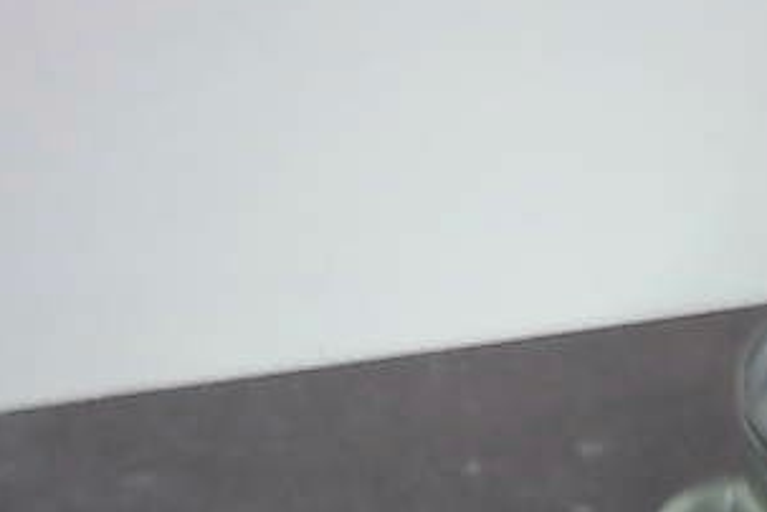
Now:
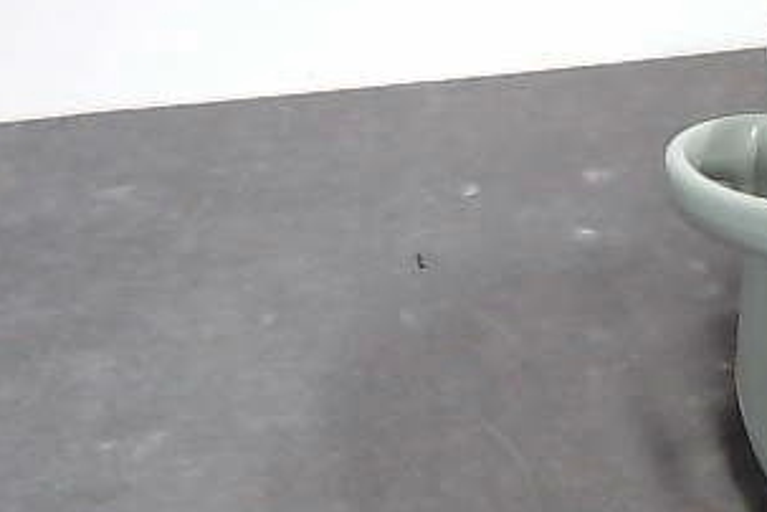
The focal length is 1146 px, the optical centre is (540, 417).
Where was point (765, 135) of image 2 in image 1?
[738, 505]
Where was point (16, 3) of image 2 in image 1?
[49, 300]
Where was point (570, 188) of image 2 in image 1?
[566, 464]
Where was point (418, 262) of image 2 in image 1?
out of view
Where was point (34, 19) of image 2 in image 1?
[65, 312]
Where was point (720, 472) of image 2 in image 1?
out of view
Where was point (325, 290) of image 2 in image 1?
out of view
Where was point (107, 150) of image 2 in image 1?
[131, 433]
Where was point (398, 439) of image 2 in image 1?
out of view
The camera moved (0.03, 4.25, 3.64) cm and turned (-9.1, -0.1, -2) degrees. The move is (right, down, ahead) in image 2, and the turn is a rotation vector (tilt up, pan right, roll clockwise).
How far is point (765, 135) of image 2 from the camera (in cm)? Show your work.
In image 1: (738, 505)
Lens distortion: small
With the camera's turn undone = (738, 505) rotated by (9.1, 0.1, 2) degrees = (740, 330)
Parallax in y = 330 - 135 = 195 px
Pixels from centre = 330 - 417 = -87 px
Depth = (focal length * move down - pixels from centre * move ahead) / parallax = (1146 * 4.25 - (-87) * 3.64) / 195 = (4870.5 - (-316.68)) / 195 = 5187.18 / 195 = 26.6 cm
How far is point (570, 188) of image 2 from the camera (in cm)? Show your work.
In image 1: (566, 464)
Lens distortion: small
With the camera's turn undone = (566, 464) rotated by (9.1, 0.1, 2) degrees = (570, 282)
Parallax in y = 282 - 188 = 94 px
Pixels from centre = 282 - 417 = -135 px
Depth = (focal length * move down - pixels from centre * move ahead) / parallax = (1146 * 4.25 - (-135) * 3.64) / 94 = (4870.5 - (-491.4)) / 94 = 5361.9 / 94 = 57.0 cm
